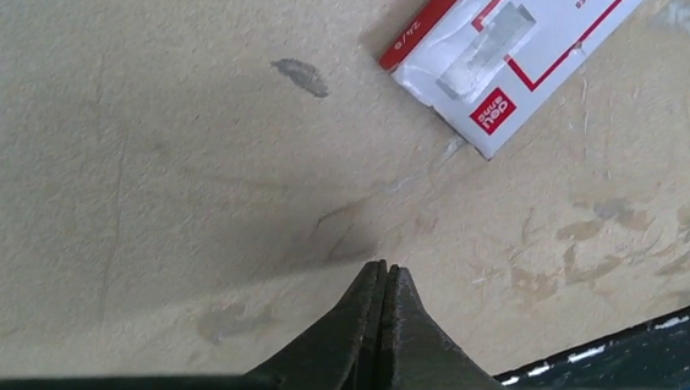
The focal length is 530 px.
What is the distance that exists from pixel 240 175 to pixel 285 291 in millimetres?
42

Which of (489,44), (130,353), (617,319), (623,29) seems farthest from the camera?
(617,319)

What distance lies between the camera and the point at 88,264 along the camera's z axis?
14.0 cm

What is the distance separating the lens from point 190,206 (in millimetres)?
137

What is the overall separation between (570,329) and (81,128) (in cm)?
18.7

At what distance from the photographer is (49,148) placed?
0.122 meters

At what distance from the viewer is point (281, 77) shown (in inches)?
4.91

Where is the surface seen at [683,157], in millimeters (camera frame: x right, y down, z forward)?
(119, -13, 170)

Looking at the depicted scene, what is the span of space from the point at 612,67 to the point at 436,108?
0.203 feet

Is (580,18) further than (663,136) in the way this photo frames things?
No

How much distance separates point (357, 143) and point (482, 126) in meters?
0.033

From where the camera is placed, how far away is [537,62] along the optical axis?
123mm

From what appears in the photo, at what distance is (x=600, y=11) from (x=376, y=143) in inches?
2.54

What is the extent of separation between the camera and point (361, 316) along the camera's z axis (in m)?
0.104

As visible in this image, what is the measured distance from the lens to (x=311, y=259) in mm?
155

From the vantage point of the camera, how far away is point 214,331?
16.1 cm

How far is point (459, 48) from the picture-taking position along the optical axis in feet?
0.380

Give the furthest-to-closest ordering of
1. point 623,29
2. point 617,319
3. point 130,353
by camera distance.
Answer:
point 617,319, point 130,353, point 623,29

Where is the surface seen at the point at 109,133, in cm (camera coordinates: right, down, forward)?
(-5.1, -1.4, 12.3)

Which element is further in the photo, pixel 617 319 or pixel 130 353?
pixel 617 319

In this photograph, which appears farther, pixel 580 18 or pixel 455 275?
pixel 455 275

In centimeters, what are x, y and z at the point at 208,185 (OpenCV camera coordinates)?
(-3.3, -0.2, 13.5)
